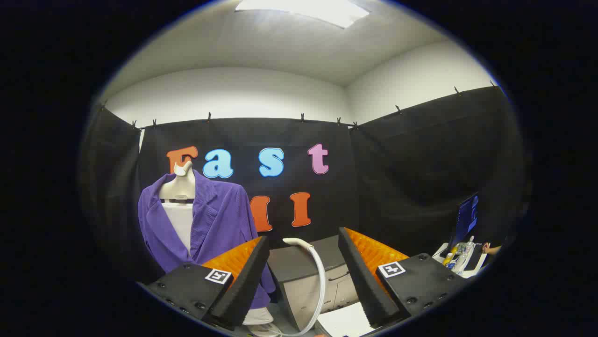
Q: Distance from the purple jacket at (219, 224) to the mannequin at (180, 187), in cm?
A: Roughly 20cm.
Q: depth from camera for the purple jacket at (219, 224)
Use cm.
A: I'd say 40cm.
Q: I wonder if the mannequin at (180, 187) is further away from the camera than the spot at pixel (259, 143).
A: No
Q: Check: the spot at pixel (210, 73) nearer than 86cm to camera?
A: No
